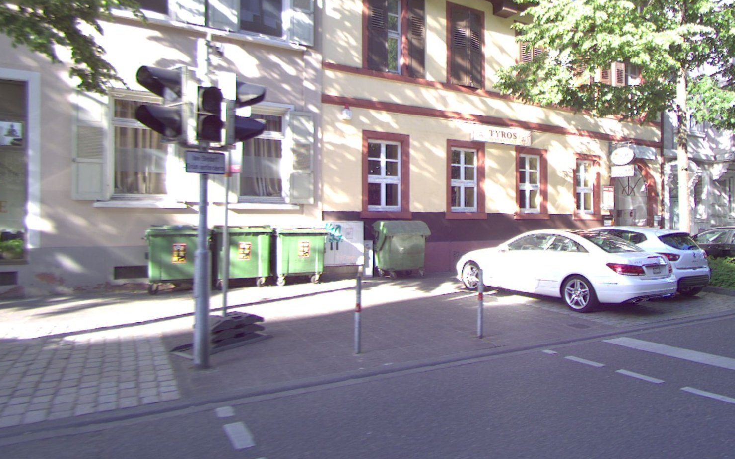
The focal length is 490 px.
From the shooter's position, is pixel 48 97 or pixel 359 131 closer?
pixel 48 97

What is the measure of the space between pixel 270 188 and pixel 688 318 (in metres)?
9.46

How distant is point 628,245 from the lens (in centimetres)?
839

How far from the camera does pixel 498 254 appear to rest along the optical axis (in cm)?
997

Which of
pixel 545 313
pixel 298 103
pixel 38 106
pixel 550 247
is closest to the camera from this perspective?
pixel 545 313

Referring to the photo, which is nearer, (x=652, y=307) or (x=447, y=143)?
(x=652, y=307)

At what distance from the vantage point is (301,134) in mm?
12311

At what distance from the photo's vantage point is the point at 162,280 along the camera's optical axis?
1038 cm

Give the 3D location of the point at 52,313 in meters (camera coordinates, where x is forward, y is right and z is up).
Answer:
(8.58, -5.13, -1.31)

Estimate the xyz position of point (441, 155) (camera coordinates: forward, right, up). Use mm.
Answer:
(14277, 2207, 2096)

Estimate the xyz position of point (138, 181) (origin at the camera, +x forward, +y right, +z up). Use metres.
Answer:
(11.26, -4.99, 1.03)

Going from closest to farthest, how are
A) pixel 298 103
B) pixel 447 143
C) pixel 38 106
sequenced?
pixel 38 106 → pixel 298 103 → pixel 447 143

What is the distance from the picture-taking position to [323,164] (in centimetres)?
1269

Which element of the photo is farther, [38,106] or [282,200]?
[282,200]

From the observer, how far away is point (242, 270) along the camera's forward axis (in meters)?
11.1

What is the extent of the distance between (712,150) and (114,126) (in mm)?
22970

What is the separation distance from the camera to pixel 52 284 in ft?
33.5

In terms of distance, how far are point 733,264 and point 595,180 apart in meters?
7.00

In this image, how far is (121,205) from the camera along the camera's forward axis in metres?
10.6

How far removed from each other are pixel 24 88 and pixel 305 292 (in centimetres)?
658

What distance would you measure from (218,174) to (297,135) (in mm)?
7108

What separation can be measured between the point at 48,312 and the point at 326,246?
18.6 feet

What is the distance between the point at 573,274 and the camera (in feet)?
27.5
